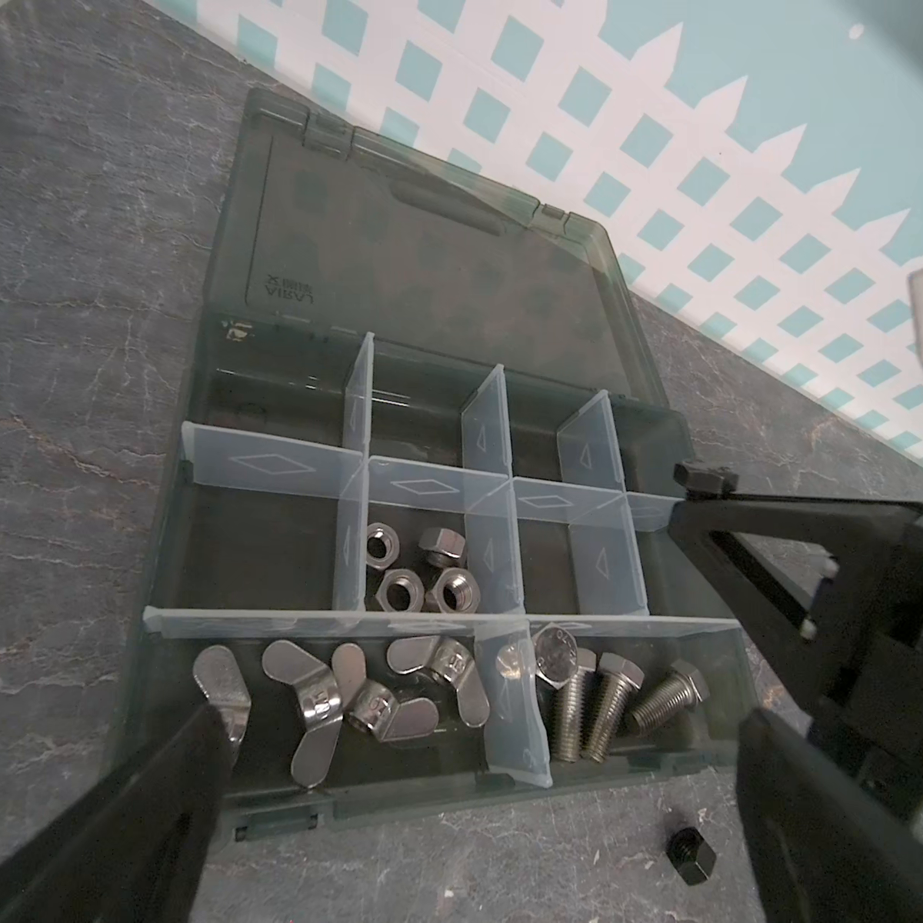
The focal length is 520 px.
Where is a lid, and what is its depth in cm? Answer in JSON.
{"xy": [365, 235], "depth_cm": 35.1}
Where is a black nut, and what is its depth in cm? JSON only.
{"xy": [693, 857], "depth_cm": 26.1}
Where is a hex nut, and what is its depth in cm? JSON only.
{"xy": [442, 543], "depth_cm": 26.0}
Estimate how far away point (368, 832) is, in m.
0.220
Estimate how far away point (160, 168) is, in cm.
30.7
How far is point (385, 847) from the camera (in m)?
0.220
